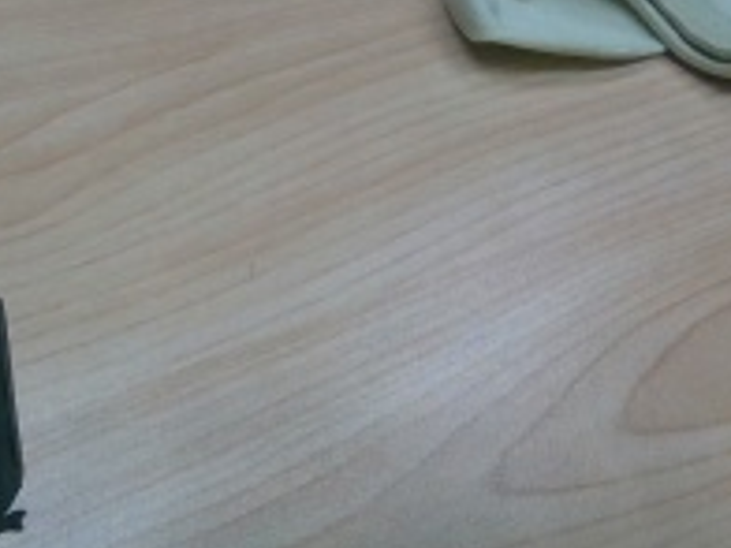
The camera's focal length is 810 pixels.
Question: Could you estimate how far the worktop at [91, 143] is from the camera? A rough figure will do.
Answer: 181 millimeters

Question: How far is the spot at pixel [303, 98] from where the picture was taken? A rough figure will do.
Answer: 201 millimeters

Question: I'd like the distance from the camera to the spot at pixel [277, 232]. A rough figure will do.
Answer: 170 millimeters

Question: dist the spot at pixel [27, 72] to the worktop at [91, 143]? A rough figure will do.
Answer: 33 millimeters

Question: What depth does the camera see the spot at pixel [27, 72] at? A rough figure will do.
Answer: 196 millimeters

